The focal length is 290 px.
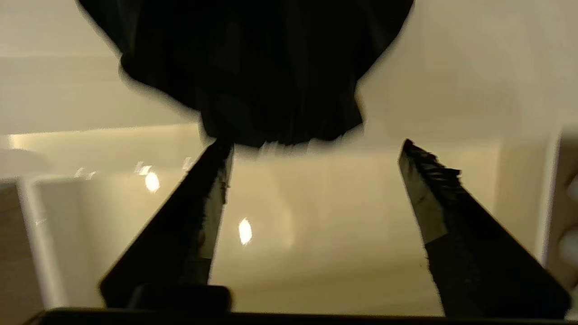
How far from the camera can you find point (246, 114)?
158 millimetres

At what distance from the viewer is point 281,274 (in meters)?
0.38

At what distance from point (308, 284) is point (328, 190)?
0.434ft

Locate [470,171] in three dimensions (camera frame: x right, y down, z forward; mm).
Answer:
(243, 11, 387)

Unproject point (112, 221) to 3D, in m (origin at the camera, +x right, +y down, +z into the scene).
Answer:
(-0.200, 0.065, 0.328)

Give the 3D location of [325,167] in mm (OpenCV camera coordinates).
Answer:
(44, 5, 356)

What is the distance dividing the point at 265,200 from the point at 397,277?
8.56 inches

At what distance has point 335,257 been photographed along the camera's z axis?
1.267ft

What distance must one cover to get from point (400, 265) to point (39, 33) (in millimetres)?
448

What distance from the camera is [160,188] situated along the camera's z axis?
1.078 ft

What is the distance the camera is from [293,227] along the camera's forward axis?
14.43 inches

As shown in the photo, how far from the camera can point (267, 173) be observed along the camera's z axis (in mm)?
344

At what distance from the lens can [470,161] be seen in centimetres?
38.3

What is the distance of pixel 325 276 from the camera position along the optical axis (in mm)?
389

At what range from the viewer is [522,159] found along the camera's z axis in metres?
0.36

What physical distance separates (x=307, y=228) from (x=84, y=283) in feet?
0.86

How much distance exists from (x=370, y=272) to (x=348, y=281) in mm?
33

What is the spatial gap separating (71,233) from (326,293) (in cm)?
31.0
